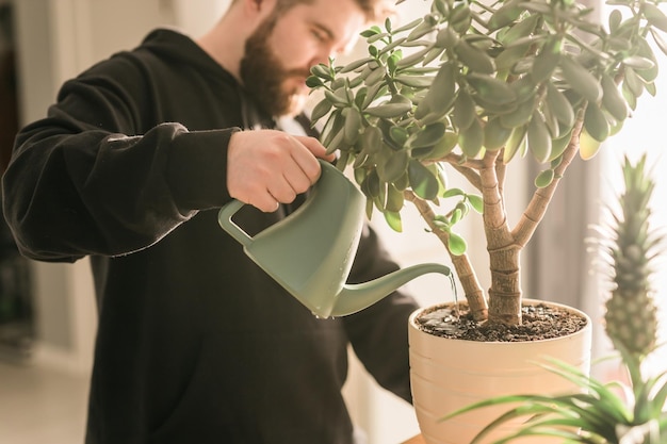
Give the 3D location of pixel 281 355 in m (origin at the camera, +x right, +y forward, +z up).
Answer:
(-0.10, 1.33, -0.25)

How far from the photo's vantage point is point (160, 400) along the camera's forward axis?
1285mm

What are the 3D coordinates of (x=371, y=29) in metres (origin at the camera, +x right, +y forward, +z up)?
(0.05, 0.87, 0.23)

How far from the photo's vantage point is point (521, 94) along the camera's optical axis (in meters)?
0.67

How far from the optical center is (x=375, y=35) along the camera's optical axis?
837 millimetres

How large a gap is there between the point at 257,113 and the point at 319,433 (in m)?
0.65

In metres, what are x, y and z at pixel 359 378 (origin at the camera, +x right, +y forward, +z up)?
(0.08, 2.16, -0.47)

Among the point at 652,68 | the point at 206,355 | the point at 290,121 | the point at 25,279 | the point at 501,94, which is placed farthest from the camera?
the point at 25,279

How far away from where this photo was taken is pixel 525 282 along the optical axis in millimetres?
2312

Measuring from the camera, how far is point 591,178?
211cm

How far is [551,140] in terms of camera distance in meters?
0.72

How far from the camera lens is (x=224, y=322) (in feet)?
4.24

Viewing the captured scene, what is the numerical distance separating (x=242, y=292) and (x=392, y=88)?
0.64m

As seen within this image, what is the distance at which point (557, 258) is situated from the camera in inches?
88.4

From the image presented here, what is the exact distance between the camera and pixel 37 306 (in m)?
4.20

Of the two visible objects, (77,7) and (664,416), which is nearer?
(664,416)

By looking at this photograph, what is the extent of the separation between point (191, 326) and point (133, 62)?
0.50 meters

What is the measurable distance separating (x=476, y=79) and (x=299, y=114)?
3.24 ft

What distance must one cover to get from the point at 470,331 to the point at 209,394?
2.02 ft

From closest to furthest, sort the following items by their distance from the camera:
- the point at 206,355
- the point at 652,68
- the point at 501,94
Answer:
1. the point at 501,94
2. the point at 652,68
3. the point at 206,355

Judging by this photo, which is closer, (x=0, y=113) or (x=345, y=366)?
(x=345, y=366)

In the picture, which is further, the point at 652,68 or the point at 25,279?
the point at 25,279

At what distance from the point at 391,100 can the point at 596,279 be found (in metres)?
1.61
